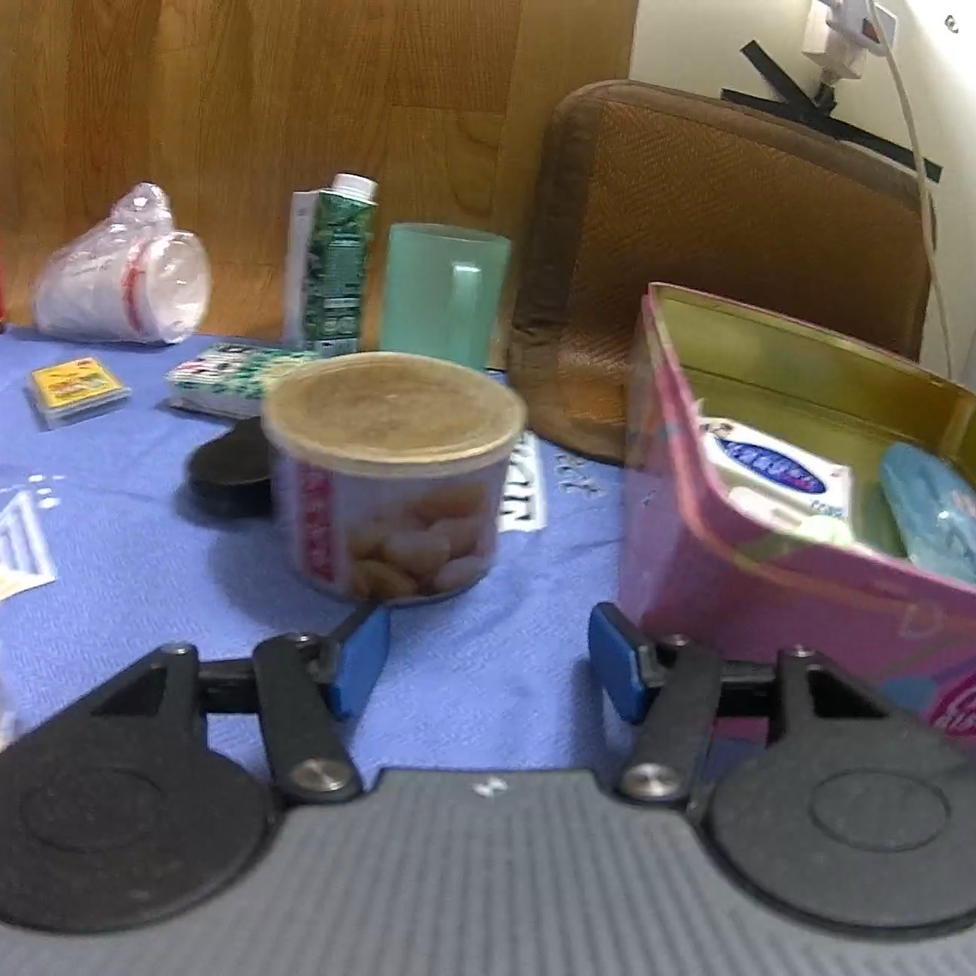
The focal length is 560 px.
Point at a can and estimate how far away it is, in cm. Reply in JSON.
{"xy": [395, 481], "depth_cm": 14.6}
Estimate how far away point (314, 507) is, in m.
0.152
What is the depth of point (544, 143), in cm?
35.8
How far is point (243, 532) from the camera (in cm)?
18.7
